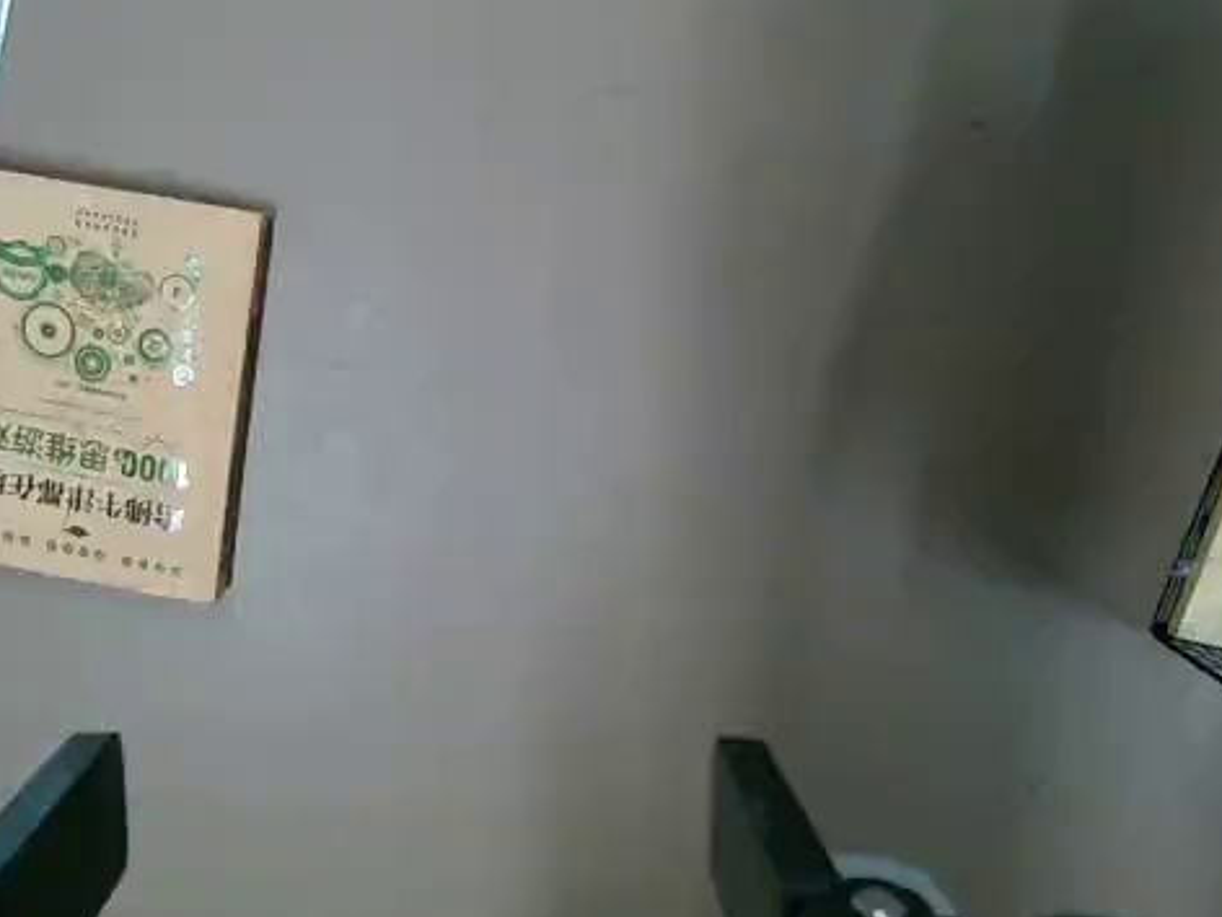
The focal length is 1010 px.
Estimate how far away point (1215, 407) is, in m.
0.550
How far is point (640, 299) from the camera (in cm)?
55.7
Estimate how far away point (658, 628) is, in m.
0.596
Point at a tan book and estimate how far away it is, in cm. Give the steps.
Position in the image: (102, 306)
Opposite edges: (70, 575), (114, 189)
Size in pixels = sqrt((114 - 70)**2 + (575 - 189)**2) = 388 px
Actual size ~ 22.8 cm
Depth = focal length * actual size / size in pixels = 1010 * 22.8 / 388 = 59.4 cm
